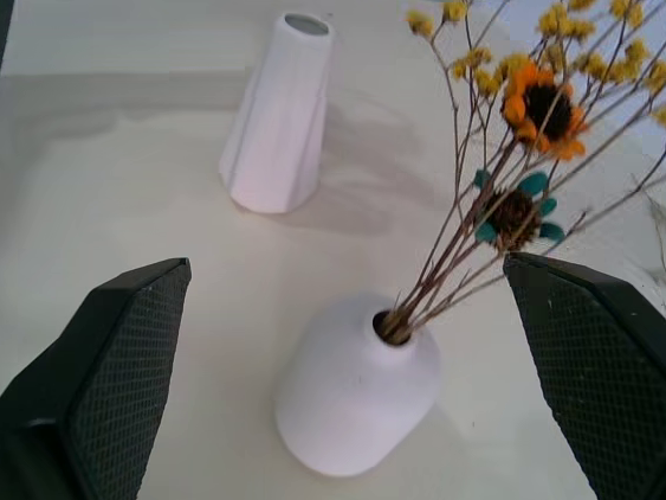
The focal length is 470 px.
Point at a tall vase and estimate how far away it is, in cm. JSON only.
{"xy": [279, 113], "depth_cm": 32.4}
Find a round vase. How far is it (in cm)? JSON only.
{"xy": [356, 403], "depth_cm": 20.8}
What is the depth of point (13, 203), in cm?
32.3
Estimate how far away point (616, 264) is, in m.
0.451
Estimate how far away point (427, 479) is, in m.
0.261
